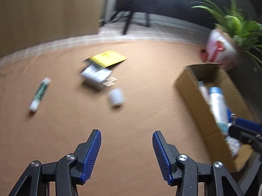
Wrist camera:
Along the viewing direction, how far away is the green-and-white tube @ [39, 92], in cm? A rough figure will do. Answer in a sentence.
The range from the camera to the green-and-white tube @ [39, 92] is 21 cm.

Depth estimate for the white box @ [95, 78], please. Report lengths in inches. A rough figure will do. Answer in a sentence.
Seen from the camera, the white box @ [95, 78] lies at a depth of 9 in.

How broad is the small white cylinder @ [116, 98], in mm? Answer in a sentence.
For the small white cylinder @ [116, 98], the width is 31 mm.

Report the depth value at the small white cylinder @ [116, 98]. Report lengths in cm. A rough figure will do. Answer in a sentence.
From where the picture was taken, the small white cylinder @ [116, 98] is about 24 cm away.

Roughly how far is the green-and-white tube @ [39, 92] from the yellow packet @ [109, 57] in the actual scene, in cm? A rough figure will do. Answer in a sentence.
The distance from the green-and-white tube @ [39, 92] to the yellow packet @ [109, 57] is 18 cm.

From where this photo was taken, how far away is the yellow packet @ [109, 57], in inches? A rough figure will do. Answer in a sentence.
The estimated depth of the yellow packet @ [109, 57] from the camera is 12 in.

